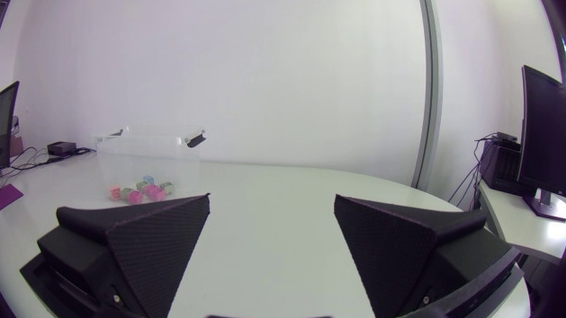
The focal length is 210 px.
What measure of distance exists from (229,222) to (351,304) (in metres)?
0.290

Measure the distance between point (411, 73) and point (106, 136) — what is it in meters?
1.121

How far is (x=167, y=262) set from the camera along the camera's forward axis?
61mm

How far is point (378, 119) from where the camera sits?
2.614 ft

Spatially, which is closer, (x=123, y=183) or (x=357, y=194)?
(x=123, y=183)

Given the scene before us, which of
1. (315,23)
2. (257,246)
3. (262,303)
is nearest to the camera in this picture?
(262,303)

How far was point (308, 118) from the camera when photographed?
781mm

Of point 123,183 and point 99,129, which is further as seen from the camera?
point 99,129

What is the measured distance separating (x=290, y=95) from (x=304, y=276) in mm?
634

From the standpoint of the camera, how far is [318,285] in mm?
262

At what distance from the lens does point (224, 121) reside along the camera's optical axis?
0.767 m

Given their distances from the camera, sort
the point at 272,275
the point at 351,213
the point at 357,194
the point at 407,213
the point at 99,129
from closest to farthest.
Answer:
the point at 407,213, the point at 351,213, the point at 272,275, the point at 357,194, the point at 99,129

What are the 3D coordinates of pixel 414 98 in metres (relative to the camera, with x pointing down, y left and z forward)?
(-0.270, -0.611, 0.775)

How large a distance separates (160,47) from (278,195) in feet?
2.500

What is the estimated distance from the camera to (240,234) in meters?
0.377

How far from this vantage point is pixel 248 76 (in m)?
0.722

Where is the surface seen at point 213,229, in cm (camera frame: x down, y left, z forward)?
(14.4, 13.8, 37.9)

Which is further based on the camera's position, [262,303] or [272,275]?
[272,275]

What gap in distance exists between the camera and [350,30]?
26.81 inches

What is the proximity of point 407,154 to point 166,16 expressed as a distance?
1.267 m

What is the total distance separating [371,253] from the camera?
0.070 metres

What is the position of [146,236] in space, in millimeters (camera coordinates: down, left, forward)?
(26, 43, 52)

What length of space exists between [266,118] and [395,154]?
0.604 metres
